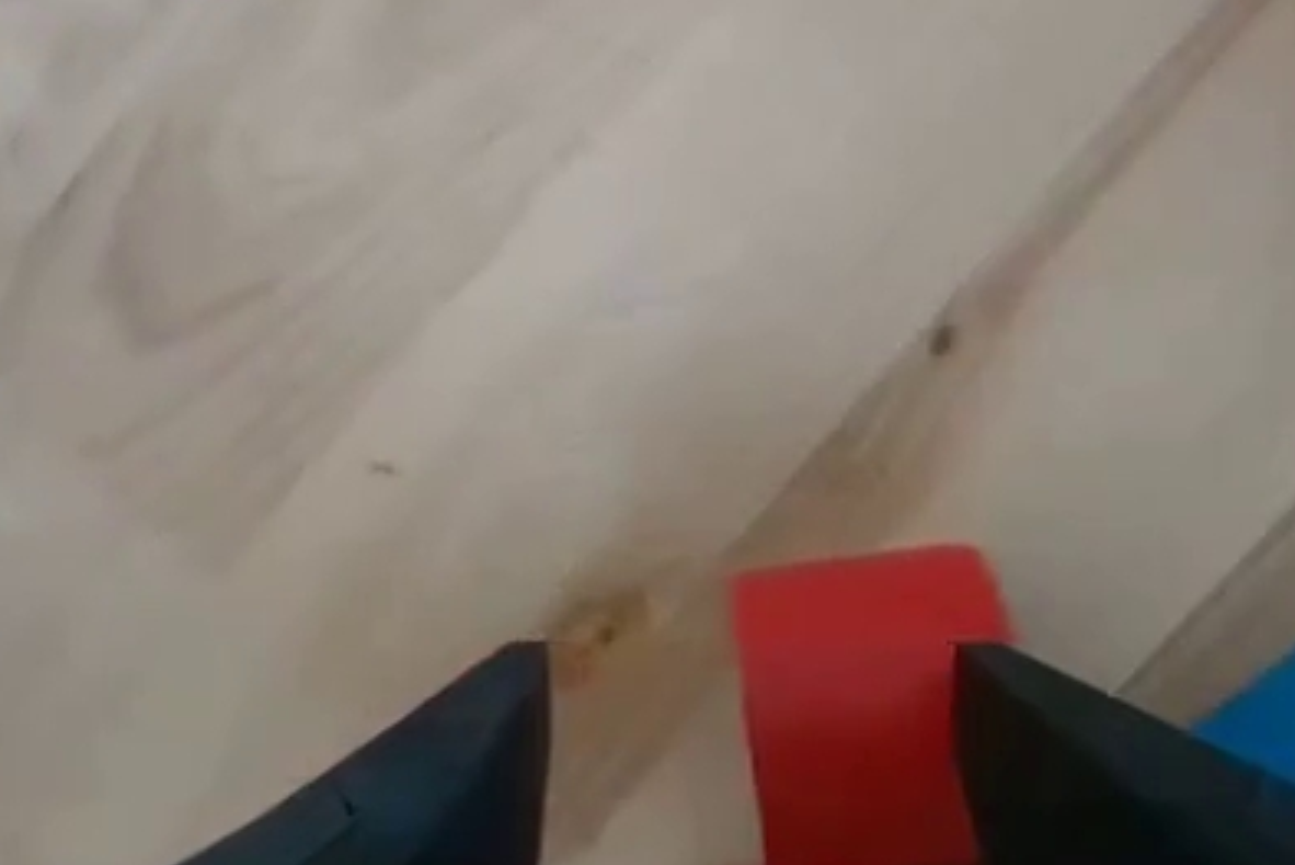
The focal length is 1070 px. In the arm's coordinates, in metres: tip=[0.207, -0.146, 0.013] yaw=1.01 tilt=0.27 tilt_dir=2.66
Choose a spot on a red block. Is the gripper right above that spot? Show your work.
Red block: pixel (849, 626)
Where the gripper would land: (736, 678)
Offset right in the image ≈ 0.013 m
Offset up in the image ≈ 0.006 m
Image right, in the arm's axes = (cos(yaw), sin(yaw)) = (cos(1.01), sin(1.01)) = (0.532, 0.847)
Image up, in the arm's axes = (-sin(yaw), cos(yaw)) = (-0.847, 0.532)
Move = offset right * image right + offset up * image up = 0.013 * (0.532, 0.847) + 0.006 * (-0.847, 0.532) = (0.002, 0.014) m
Goal = tip + move = (0.207, -0.146) + (0.002, 0.014) = (0.209, -0.132) m
Length of the move = sqrt(0.002^2 + 0.014^2) = 0.014 m
Lined up (within 0.02 m)? 0.014 < 0.02, so yes
